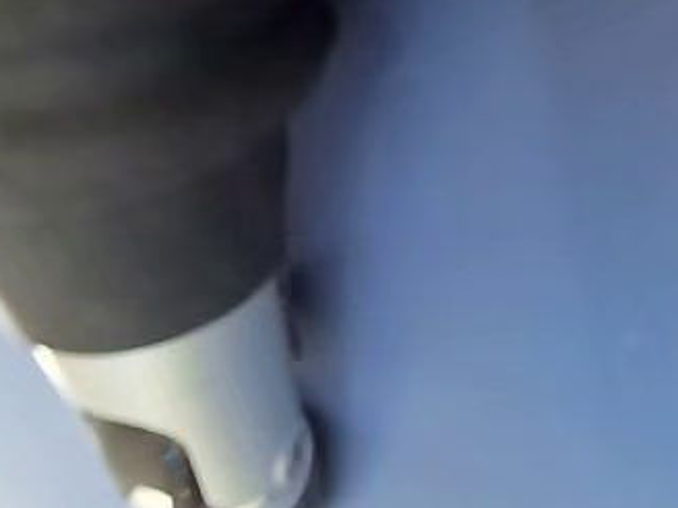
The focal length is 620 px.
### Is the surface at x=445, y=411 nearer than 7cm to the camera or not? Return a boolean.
false

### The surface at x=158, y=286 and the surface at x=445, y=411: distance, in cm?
~6.1cm

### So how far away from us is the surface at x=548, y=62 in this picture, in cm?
8.5cm from the camera.

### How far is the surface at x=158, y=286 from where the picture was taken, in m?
0.075m, roughly.

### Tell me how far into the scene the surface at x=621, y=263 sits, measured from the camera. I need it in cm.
9.1cm, roughly.

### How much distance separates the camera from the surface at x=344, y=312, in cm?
About 11.6cm.

